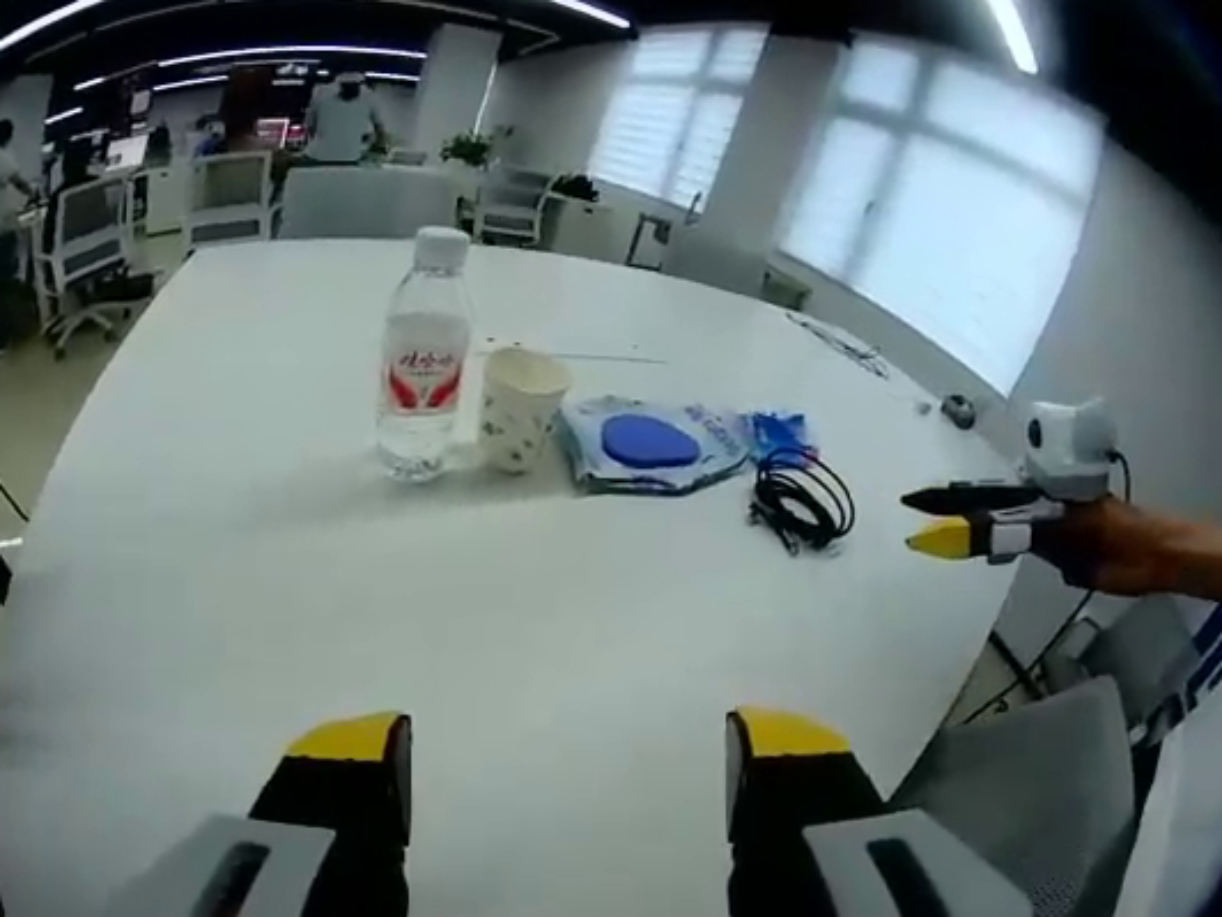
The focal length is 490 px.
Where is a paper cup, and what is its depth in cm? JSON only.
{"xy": [522, 403], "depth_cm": 32.9}
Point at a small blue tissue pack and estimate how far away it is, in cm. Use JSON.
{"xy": [782, 437], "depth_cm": 55.4}
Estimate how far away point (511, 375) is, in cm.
33.8
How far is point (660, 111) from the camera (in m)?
3.016
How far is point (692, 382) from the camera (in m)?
0.645
